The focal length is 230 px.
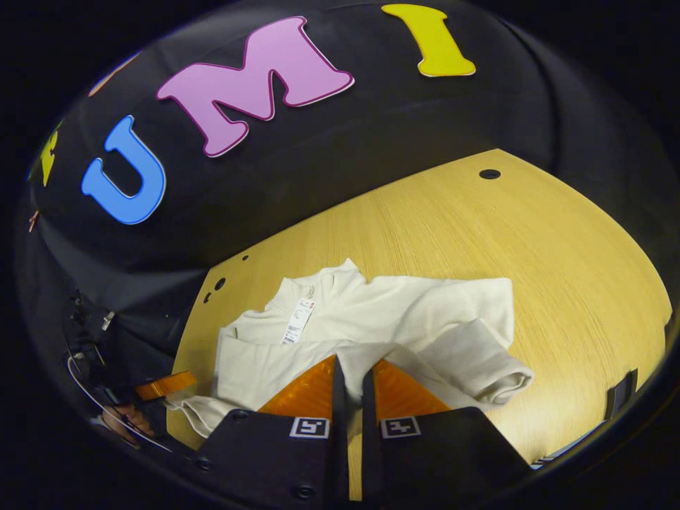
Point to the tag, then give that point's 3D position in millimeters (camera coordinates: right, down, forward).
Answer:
(298, 319), at (-76, 134, 395)

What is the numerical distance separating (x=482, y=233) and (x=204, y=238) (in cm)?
67.8

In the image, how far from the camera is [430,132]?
42.0cm

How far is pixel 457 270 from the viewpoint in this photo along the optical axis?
325 mm

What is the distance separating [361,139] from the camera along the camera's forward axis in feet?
1.377

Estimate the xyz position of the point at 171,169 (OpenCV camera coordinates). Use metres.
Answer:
(-0.362, -0.210, 0.353)

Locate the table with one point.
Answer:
[563,269]

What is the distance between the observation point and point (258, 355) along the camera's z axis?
0.369 m

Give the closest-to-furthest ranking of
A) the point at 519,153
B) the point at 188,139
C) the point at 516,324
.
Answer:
1. the point at 516,324
2. the point at 188,139
3. the point at 519,153

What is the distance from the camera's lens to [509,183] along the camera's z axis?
397 millimetres

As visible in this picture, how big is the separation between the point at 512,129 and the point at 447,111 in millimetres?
243

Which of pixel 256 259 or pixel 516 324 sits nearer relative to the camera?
pixel 516 324

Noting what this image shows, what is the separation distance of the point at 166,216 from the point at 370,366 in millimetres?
605

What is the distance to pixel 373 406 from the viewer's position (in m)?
0.078

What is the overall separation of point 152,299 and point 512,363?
1029 millimetres

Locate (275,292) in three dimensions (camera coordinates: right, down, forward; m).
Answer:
(-0.148, 0.097, 0.504)

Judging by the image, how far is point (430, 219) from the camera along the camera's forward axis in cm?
44.1

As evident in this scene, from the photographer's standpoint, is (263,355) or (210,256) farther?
(210,256)

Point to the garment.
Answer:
(387, 312)

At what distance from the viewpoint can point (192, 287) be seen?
0.739m
